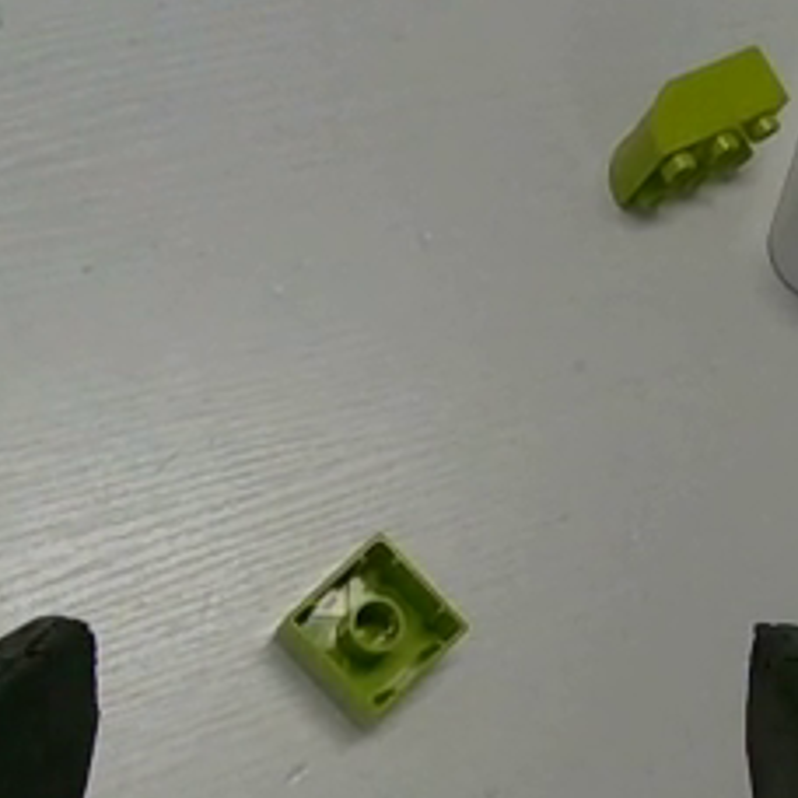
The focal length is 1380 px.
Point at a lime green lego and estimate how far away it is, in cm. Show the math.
Pixel: (705, 127)
Edge pixels: (611, 172), (783, 86)
Apparent span = √((783 - 611)² + (172 - 86)²) = 192 px
Real span ≈ 5.3 cm
Distance from the camera = focal length · real span / apparent span = 1380 · 5.3 / 192 = 38.1 cm
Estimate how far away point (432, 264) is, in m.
0.377
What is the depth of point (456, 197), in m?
0.385
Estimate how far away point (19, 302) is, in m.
0.343
